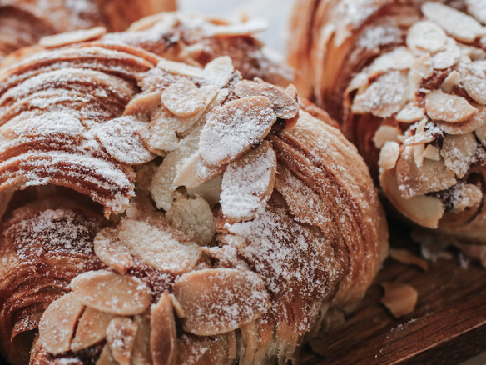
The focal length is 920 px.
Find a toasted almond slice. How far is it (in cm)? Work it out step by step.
Position in the image: (220, 299)
Endpoints: (179, 302), (268, 295)
Apparent size = sqrt((268 - 179)^2 + (302 - 295)^2) = 89 px
Real size: about 2.0 cm
Depth = focal length * real size / apparent size = 920 * 2.0 / 89 = 20.7 cm
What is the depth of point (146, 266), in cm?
20.8
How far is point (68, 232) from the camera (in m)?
0.218
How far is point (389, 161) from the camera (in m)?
0.239
